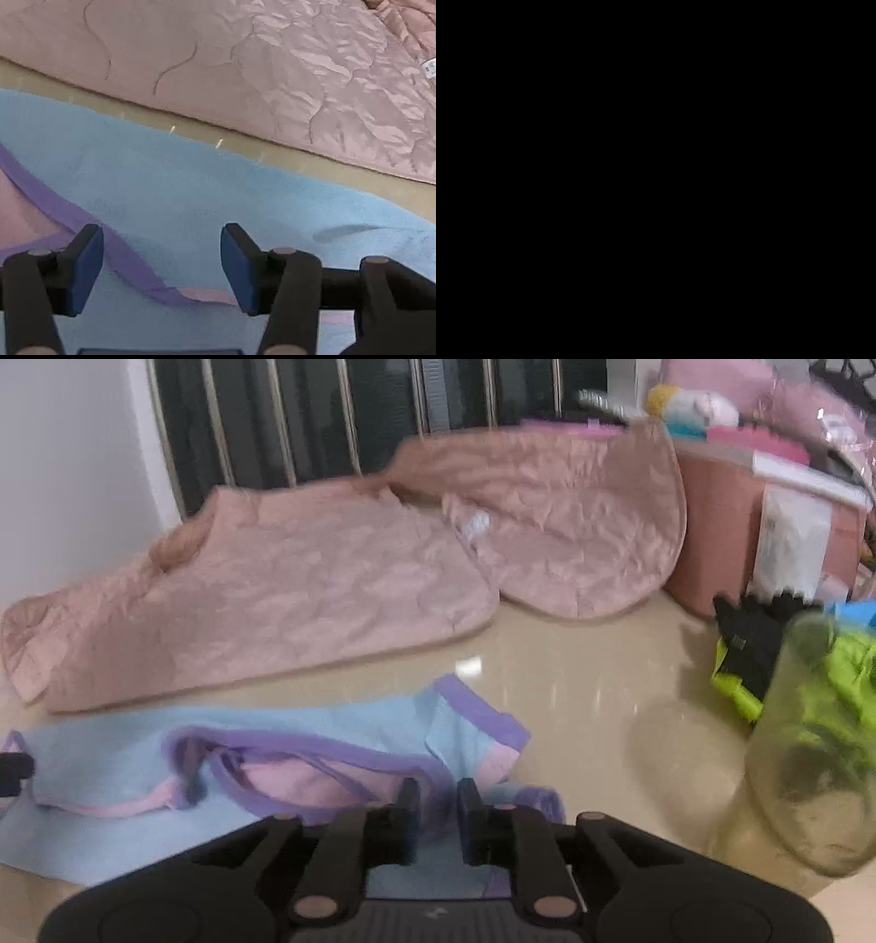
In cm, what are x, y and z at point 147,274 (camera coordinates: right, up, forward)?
(-3.1, -4.4, 18.5)

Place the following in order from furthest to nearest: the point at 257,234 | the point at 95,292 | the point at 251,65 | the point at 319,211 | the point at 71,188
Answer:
the point at 251,65 > the point at 319,211 > the point at 257,234 > the point at 71,188 > the point at 95,292

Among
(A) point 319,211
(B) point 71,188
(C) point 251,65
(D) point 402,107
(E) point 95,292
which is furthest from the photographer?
(D) point 402,107

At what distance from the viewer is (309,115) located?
324 mm

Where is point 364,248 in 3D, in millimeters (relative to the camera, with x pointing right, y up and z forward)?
(92, -45, 253)

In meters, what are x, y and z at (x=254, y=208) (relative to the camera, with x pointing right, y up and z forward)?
(0.021, -0.018, 0.244)

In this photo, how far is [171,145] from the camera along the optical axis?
0.244 metres

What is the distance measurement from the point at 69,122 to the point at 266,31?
22.9 cm

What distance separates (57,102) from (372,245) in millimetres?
209

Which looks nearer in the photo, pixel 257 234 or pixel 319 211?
pixel 257 234

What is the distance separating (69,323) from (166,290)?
4.6cm

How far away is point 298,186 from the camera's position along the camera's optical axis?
271 millimetres

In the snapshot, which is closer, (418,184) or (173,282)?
(173,282)

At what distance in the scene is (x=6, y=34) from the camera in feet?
0.763

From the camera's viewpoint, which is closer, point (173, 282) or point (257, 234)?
point (173, 282)

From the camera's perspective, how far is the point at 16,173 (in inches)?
7.36

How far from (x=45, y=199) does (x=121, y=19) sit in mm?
163

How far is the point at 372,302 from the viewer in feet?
0.266

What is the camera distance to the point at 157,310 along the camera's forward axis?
18.1cm

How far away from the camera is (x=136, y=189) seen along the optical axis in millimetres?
216

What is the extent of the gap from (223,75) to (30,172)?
16.3cm

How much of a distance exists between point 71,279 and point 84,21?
226 millimetres

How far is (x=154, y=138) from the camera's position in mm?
242
